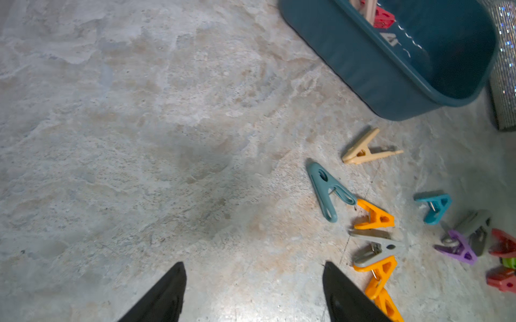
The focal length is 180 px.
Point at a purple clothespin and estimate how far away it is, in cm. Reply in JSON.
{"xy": [461, 252], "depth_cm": 20.2}
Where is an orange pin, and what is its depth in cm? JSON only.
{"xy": [380, 219], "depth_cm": 20.0}
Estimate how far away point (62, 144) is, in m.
0.15
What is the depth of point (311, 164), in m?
0.19
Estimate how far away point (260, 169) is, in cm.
18.2
